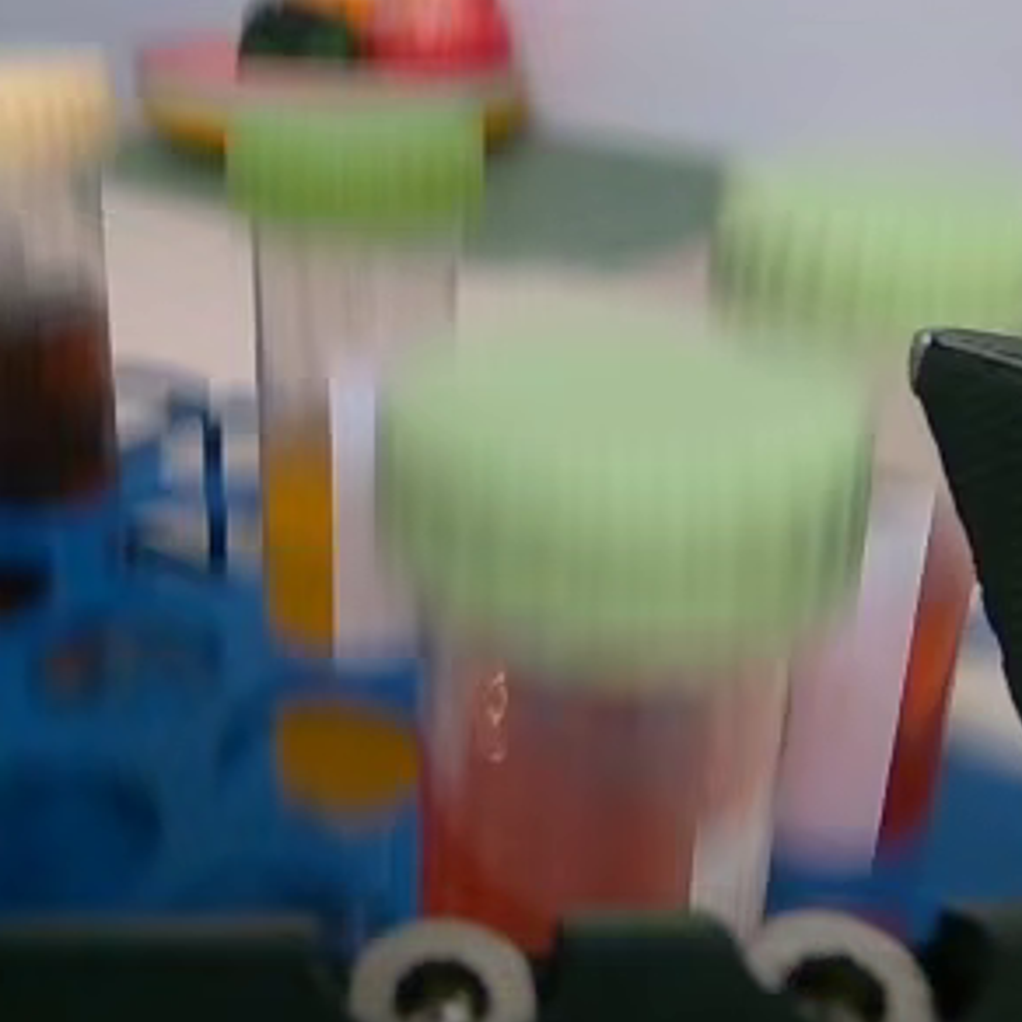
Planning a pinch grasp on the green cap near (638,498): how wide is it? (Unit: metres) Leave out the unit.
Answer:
0.031
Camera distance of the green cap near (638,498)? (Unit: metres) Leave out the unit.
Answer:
0.083
